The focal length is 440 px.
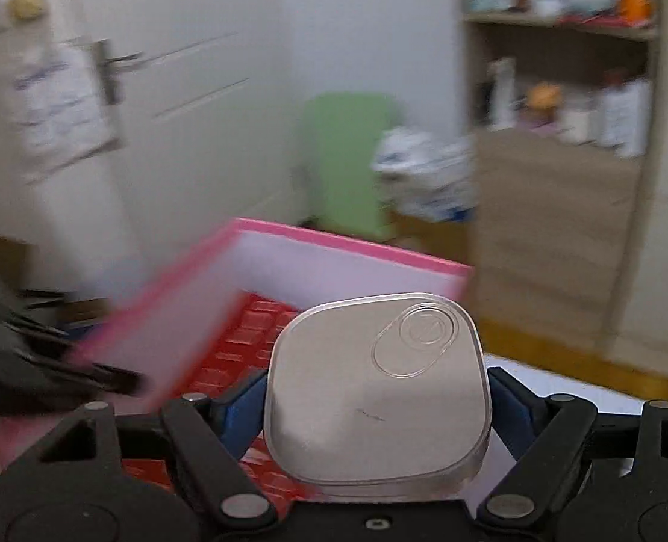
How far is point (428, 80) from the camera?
55.69 inches

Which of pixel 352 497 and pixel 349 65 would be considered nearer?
pixel 352 497

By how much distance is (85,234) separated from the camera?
124.6cm

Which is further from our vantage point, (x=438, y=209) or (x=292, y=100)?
(x=292, y=100)

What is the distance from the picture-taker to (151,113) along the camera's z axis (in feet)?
4.352

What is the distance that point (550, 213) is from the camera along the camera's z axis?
3.409ft

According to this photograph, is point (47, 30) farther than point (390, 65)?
No

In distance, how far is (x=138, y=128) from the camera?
1305 mm

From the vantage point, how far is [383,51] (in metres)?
1.456

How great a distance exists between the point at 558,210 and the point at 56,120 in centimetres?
141.5

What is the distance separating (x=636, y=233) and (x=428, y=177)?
2.146 feet

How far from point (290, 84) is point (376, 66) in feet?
1.333

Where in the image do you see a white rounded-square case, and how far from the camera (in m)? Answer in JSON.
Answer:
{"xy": [382, 358], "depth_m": 0.126}

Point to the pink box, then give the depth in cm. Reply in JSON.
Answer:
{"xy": [346, 250], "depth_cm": 32.4}

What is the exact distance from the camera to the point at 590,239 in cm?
99.5

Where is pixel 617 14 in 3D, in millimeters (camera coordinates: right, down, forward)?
(637, -603, 755)

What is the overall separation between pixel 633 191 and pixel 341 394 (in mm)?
1028

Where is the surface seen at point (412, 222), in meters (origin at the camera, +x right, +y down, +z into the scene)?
(0.268, -0.166, 1.520)

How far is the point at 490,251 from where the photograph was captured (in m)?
1.232
